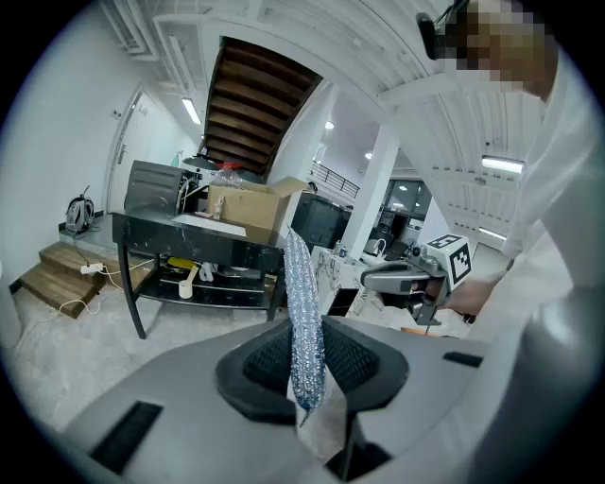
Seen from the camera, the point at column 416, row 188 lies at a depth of 5.19 m.
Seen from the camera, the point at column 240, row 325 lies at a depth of 1.11 m.
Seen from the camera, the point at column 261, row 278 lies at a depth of 1.34 m.
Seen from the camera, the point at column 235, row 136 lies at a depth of 1.99 m.
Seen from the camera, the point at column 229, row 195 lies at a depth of 0.98 m.
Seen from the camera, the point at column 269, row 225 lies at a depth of 1.20 m.
